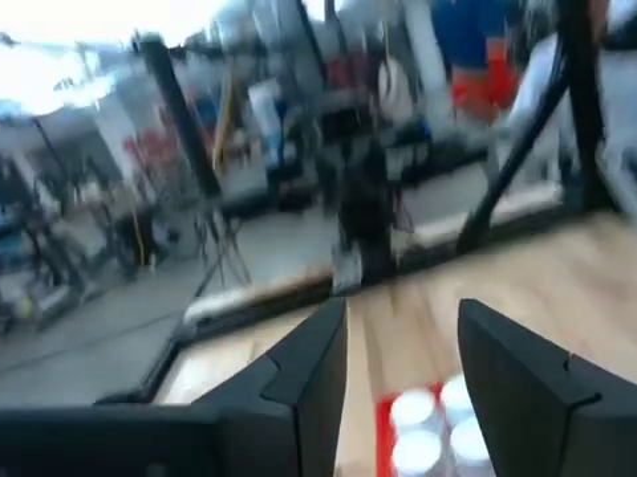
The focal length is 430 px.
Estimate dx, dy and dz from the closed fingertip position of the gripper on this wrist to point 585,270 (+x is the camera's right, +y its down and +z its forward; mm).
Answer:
(370, 27, 480)

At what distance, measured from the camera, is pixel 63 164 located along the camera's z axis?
3.527m

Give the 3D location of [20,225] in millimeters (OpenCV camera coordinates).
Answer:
(-2301, -96, 3587)

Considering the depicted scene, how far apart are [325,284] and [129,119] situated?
3238mm

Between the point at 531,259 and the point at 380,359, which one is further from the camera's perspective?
the point at 531,259

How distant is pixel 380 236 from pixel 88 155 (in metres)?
3.476

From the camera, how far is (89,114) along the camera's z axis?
3.459 meters

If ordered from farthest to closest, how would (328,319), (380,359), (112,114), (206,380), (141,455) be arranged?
(112,114) > (206,380) > (380,359) > (328,319) > (141,455)

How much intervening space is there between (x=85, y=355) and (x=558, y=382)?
3267mm

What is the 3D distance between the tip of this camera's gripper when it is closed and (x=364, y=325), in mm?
555

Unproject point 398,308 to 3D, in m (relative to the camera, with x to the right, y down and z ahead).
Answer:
(0.127, 0.109, 0.661)

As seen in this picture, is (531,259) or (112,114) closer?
(531,259)

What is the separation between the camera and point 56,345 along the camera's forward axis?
3.190m

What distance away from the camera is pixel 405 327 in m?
0.607

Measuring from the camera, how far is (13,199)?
352.2 centimetres

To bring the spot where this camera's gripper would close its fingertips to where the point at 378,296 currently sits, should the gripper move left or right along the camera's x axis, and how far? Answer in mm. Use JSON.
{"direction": "right", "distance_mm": 81}

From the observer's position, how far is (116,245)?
147.37 inches

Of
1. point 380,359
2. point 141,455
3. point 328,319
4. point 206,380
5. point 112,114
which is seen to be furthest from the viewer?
point 112,114

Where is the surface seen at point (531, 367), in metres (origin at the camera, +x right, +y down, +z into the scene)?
(0.035, 0.021, 0.066)

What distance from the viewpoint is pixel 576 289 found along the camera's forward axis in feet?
1.824

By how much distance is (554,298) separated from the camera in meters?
0.554

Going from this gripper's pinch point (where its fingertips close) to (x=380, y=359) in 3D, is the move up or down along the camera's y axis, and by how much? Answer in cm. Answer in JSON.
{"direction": "down", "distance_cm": 14.0}

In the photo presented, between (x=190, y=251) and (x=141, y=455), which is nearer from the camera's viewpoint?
(x=141, y=455)

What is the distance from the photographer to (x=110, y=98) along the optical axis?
11.309 feet

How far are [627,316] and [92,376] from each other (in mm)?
2753

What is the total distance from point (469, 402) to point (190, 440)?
33.7 cm

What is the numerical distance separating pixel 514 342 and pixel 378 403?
1.462 feet
